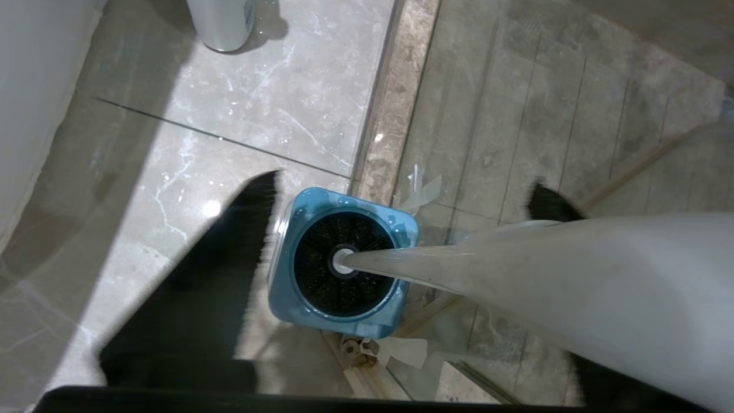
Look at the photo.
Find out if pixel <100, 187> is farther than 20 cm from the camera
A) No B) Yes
B
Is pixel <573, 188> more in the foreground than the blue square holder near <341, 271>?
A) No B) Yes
A
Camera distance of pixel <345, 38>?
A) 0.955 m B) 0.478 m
B
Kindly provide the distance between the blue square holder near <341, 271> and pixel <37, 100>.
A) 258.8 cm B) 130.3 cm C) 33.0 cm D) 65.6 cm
C
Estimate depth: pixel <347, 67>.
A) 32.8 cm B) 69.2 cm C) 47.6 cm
C
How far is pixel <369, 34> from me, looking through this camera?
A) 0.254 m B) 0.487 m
B
